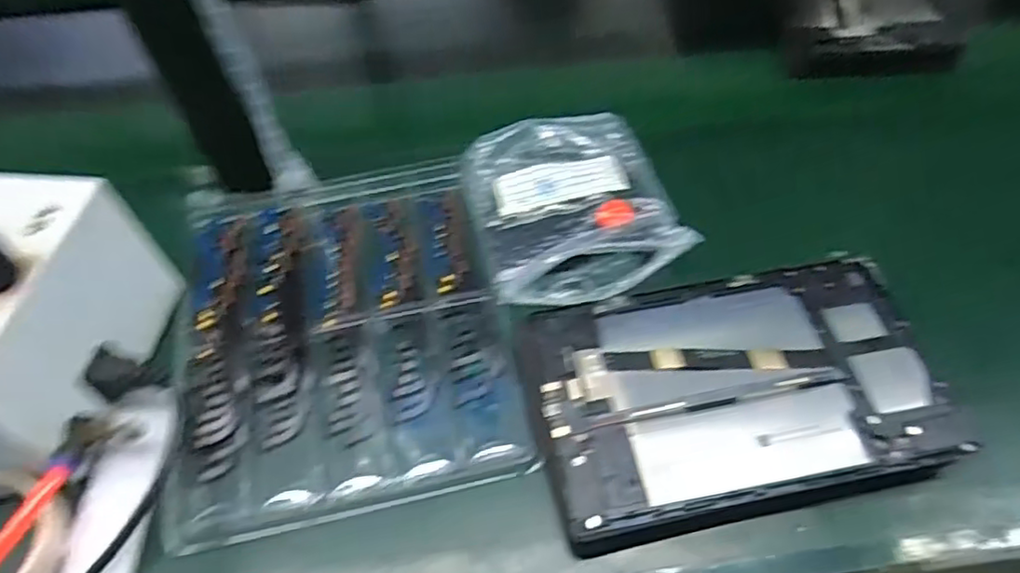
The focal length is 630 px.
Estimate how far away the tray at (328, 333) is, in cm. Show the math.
Endpoints: (352, 175), (350, 516)
Actual size ≈ 23.9 cm
Apparent size = √((352 - 350)² + (516 - 175)²) = 341 px
Distance from the camera = focal length × actual size / apparent size = 630 × 23.9 / 341 = 44.2 cm
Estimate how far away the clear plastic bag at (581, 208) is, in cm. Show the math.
Endpoints: (496, 293), (701, 234)
Actual size ≈ 16.3 cm
Apparent size = √((701 - 496)² + (293 - 234)²) = 213 px
Distance from the camera = focal length × actual size / apparent size = 630 × 16.3 / 213 = 48.2 cm
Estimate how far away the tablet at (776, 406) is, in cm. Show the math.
Endpoints: (537, 445), (921, 353)
Actual size ≈ 24.2 cm
Apparent size = √((921 - 537)² + (445 - 353)²) = 395 px
Distance from the camera = focal length × actual size / apparent size = 630 × 24.2 / 395 = 38.6 cm
